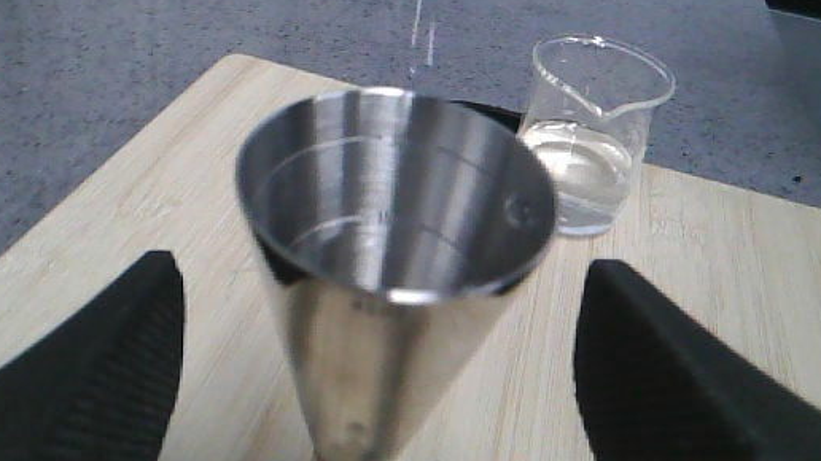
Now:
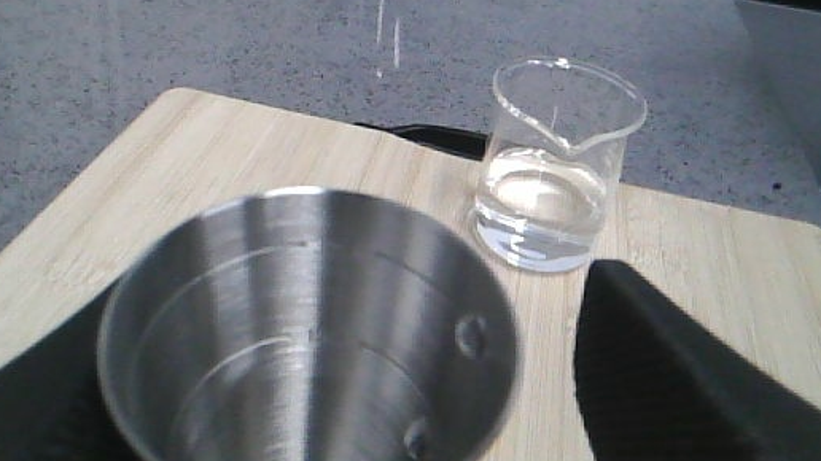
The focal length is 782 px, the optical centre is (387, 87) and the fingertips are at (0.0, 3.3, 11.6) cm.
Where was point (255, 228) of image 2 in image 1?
[350, 118]
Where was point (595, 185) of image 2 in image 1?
[622, 158]
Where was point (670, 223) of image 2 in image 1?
[692, 201]
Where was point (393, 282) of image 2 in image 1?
[451, 173]
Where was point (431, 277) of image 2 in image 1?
[483, 166]
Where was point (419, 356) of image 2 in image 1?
[469, 234]
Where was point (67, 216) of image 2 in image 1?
[138, 158]
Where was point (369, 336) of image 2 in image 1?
[429, 220]
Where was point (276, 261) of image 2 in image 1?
[360, 149]
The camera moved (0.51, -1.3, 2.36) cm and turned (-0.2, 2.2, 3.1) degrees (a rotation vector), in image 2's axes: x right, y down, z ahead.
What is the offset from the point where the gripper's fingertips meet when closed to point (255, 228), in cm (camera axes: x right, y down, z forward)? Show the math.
Same point in image 1: (350, 118)
Lens distortion: small
Corrected for the turn = (350, 118) rotated by (0.2, -2.2, -3.1) degrees = (322, 118)
Parallax in y = 118 - 228 = -110 px
Pixels from centre = 118 - 87 = 31 px
Depth = (focal length × move down - pixels from centre × move ahead) / parallax = (782 × (-1.3) - 31 × 2.36) / (-110) = (-1016.6 - 73.16) / (-110) = -1089.76 / (-110) = 9.9 cm
Right of the camera = (x - centre x) × depth / focal length = (255 - 387) × 9.9 / 782 = -1.7 cm
Down from the camera = (y - centre y) × depth / focal length = (228 - 87) × 9.9 / 782 = 1.8 cm
Offset = (right, down, depth) - fingertips = (-1.7, 1.8, 9.9) - (0.0, 3.3, 11.6) = (-1.7, -1.5, -1.7) cm
Would closing now pinch that exact spot? no
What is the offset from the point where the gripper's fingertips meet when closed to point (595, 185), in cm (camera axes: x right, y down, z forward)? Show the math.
Same point in image 1: (622, 158)
Lens distortion: small
Corrected for the turn = (622, 158) rotated by (0.2, -2.2, -3.1) degrees = (593, 143)
Parallax in y = 143 - 185 = -42 px
Pixels from centre = 143 - 87 = 56 px
Depth = (focal length × move down - pixels from centre × move ahead) / parallax = (782 × (-1.3) - 56 × 2.36) / (-42) = (-1016.6 - 132.16) / (-42) = -1148.76 / (-42) = 27.4 cm
Right of the camera = (x - centre x) × depth / focal length = (595 - 387) × 27.4 / 782 = 7.3 cm
Down from the camera = (y - centre y) × depth / focal length = (185 - 87) × 27.4 / 782 = 3.4 cm
Offset = (right, down, depth) - fingertips = (7.3, 3.4, 27.4) - (0.0, 3.3, 11.6) = (7.3, 0.1, 15.8) cm
Would closing now pinch that exact spot? no
